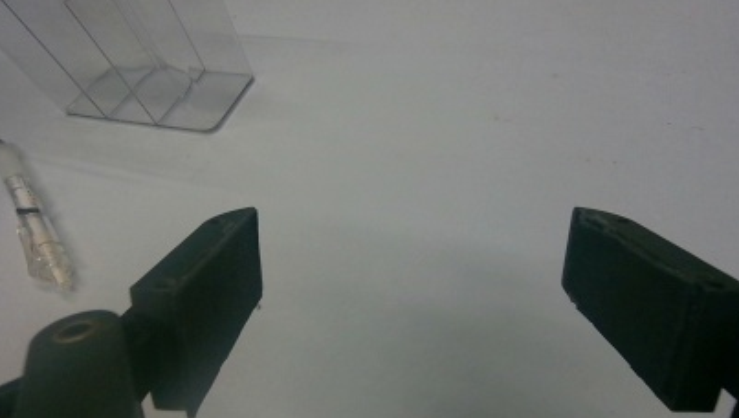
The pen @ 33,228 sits 20 centimeters from the camera.
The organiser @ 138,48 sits 20 centimeters from the camera.
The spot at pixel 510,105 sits 23 centimeters from the camera.
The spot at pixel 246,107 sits 26 centimeters from the camera.
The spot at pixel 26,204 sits 22 centimeters from the camera.
